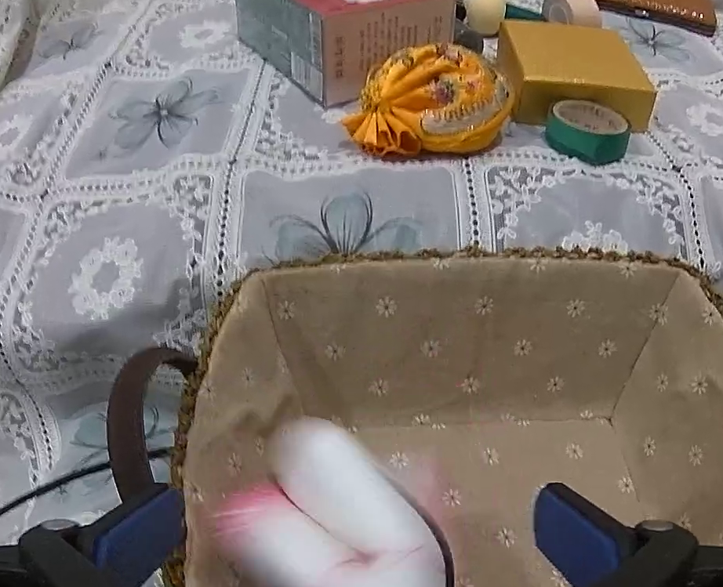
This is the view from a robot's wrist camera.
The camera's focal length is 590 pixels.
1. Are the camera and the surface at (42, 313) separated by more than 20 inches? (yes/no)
No.
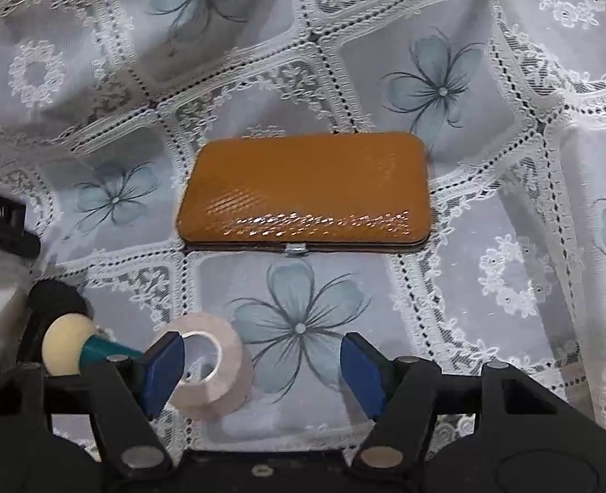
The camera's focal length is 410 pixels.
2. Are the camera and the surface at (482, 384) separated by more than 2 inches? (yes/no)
Yes.
